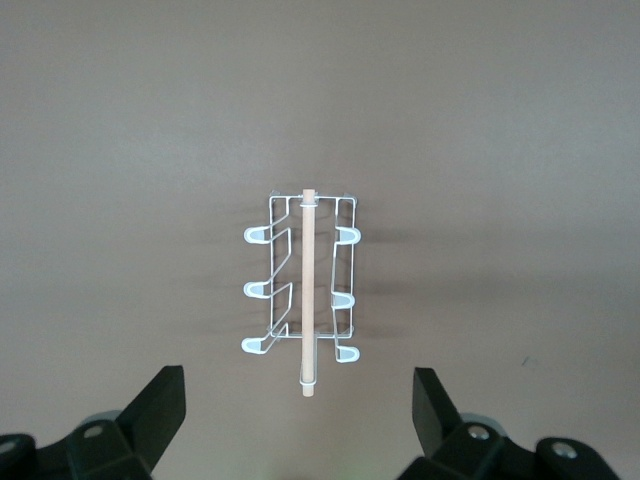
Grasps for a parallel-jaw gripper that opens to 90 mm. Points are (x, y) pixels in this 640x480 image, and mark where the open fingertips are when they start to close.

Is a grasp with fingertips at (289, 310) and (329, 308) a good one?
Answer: Yes

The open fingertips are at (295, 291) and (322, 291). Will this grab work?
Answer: Yes

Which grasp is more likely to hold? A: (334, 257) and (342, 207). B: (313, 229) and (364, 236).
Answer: A

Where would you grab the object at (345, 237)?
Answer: [[346, 216], [347, 248]]

